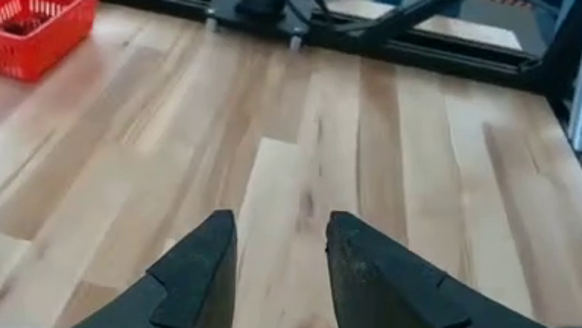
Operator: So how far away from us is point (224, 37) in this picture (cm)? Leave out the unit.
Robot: 60.1
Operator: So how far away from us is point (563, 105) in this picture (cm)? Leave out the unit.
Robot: 61.2
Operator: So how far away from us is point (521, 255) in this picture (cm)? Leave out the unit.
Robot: 41.1
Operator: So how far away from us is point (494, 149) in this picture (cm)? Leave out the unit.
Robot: 52.0
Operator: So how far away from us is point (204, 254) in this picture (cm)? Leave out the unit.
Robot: 8.0
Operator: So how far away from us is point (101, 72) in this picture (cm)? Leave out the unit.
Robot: 49.5
